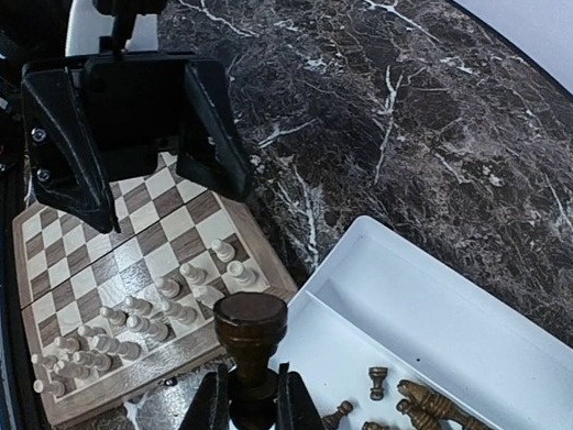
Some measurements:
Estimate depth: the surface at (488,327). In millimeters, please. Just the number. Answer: 283
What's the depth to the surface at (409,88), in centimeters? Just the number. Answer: 41.1
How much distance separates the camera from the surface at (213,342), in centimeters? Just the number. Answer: 30.3
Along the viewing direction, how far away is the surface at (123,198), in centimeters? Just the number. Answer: 39.0
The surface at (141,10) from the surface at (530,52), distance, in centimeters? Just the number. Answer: 49.6
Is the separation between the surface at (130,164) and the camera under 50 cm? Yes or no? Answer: yes
